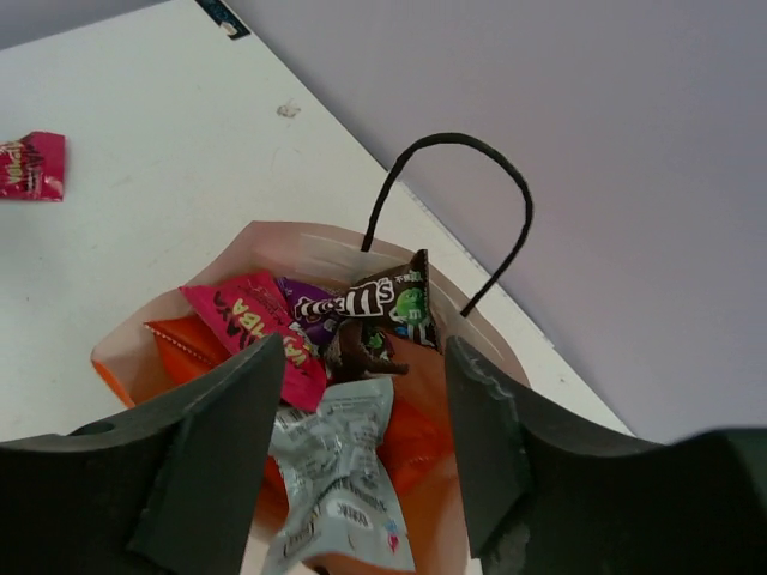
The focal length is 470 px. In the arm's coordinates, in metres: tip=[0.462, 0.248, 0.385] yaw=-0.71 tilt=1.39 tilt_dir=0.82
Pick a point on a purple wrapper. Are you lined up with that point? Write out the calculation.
Purple wrapper: pixel (320, 328)
Going straight down, the gripper lands at: (329, 416)
Gap right in the picture ≈ -0.005 m
Gap up in the picture ≈ 0.064 m
Picture right, in the arm's axes = (cos(yaw), sin(yaw)) = (cos(-0.71), sin(-0.71)) = (0.758, -0.652)
Picture up, in the arm's axes = (-sin(yaw), cos(yaw)) = (0.652, 0.758)
Move = gap right · picture right + gap up · picture up = -0.005 · (0.758, -0.652) + 0.064 · (0.652, 0.758) = (0.038, 0.052) m
Target = tip + move = (0.462, 0.248) + (0.038, 0.052) = (0.500, 0.300) m
Distance to move = √(0.038² + 0.052²) = 0.064 m
Lined up (within 0.02 m)? 0.064 ≥ 0.02, so no
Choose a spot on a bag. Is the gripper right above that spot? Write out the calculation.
Bag: pixel (320, 254)
Going straight down, the gripper lands at: (329, 416)
Gap right in the picture ≈ -0.010 m
Gap up in the picture ≈ 0.106 m
Picture right, in the arm's axes = (cos(yaw), sin(yaw)) = (cos(-0.71), sin(-0.71)) = (0.758, -0.652)
Picture up, in the arm's axes = (-sin(yaw), cos(yaw)) = (0.652, 0.758)
Move = gap right · picture right + gap up · picture up = -0.010 · (0.758, -0.652) + 0.106 · (0.652, 0.758) = (0.062, 0.087) m
Target = tip + move = (0.462, 0.248) + (0.062, 0.087) = (0.524, 0.335) m
Distance to move = √(0.062² + 0.087²) = 0.107 m
Lined up (within 0.02 m)? 0.107 ≥ 0.02, so no
